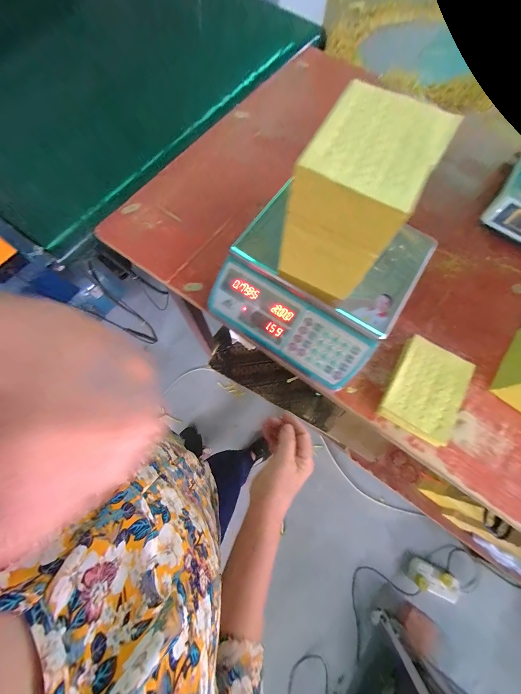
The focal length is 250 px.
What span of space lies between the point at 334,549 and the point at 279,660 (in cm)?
45.4

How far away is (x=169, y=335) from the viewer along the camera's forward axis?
131.7 centimetres

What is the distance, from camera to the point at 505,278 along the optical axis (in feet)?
1.77

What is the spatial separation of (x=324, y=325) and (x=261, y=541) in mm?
317

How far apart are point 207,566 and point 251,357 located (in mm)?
828

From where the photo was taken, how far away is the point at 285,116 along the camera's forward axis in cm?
89.1

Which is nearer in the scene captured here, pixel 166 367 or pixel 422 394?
pixel 422 394

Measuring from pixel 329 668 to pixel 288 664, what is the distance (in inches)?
6.25

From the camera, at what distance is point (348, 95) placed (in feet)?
0.94

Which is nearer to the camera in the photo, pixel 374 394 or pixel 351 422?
pixel 374 394

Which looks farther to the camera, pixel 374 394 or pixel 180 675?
pixel 374 394

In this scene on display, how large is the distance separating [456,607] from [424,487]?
0.80 meters

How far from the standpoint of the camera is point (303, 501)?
1.25 metres

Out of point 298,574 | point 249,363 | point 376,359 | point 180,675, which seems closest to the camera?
point 180,675

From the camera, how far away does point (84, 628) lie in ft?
0.41

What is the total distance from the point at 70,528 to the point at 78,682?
67 millimetres

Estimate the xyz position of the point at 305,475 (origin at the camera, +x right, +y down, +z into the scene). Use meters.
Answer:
(0.061, 0.175, 0.338)

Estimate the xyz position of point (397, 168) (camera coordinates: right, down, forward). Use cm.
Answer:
(14.1, -18.4, 25.6)

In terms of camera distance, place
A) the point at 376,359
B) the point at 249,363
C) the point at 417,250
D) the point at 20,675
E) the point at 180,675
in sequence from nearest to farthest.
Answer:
the point at 20,675, the point at 180,675, the point at 417,250, the point at 376,359, the point at 249,363

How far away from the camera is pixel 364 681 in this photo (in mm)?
831

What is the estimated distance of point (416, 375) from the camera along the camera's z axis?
0.46 m

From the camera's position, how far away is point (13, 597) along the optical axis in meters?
0.12

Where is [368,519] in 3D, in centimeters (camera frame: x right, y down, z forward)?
(50.1, 80.3, 116.0)
